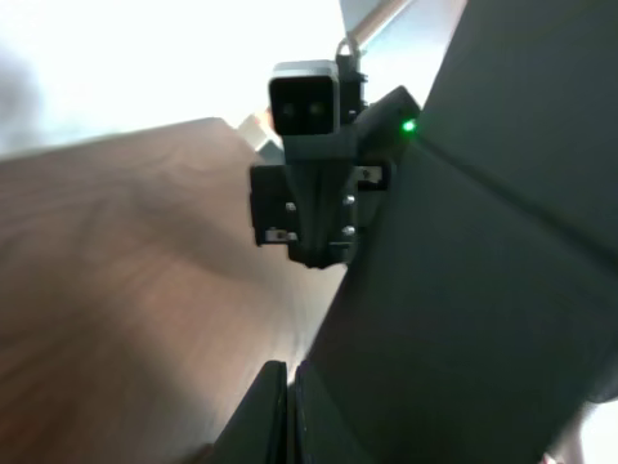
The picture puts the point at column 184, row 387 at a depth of 33.1 cm.
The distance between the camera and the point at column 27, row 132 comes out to 35.3 cm.
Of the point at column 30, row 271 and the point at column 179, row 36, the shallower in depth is the point at column 30, row 271.
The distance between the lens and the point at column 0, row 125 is 31.8 cm.
